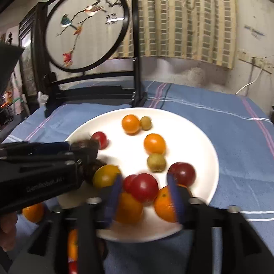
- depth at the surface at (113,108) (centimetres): 37
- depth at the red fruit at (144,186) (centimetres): 12
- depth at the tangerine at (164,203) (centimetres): 12
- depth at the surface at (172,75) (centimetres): 88
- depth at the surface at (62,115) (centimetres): 36
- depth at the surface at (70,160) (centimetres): 9
